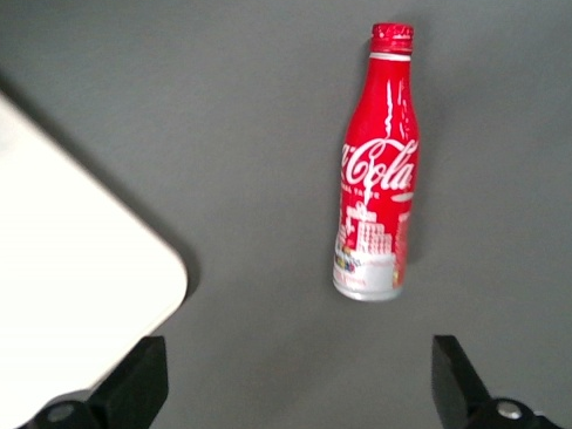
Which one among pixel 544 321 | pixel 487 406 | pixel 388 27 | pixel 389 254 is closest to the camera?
pixel 487 406

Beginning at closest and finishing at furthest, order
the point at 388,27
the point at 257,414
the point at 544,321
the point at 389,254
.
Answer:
1. the point at 388,27
2. the point at 389,254
3. the point at 544,321
4. the point at 257,414

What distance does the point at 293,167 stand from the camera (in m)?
0.34

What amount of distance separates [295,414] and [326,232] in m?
0.17

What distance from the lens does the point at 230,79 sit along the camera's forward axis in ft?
1.06

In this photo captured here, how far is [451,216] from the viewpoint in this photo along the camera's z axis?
346 millimetres

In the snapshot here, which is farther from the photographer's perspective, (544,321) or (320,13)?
(544,321)

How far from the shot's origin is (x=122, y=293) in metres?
0.38

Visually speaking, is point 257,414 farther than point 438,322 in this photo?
Yes

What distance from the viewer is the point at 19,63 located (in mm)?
333

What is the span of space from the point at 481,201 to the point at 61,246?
33.2 cm

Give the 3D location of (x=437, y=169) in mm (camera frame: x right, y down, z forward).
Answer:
(116, -34, 335)

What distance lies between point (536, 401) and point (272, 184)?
0.30m

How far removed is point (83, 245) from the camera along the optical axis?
0.37m

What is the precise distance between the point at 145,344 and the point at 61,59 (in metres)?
0.27

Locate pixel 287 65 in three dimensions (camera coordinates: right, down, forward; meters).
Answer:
(0.001, -0.107, 0.319)

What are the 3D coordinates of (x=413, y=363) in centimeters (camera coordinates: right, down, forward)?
(10.9, 12.8, 38.6)

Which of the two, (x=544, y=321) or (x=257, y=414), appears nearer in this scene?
(x=544, y=321)

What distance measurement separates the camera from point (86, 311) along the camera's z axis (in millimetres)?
388

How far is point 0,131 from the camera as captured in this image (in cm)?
34.8

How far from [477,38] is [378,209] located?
0.470 feet

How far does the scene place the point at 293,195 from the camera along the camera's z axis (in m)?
0.35

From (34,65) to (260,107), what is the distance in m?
0.17
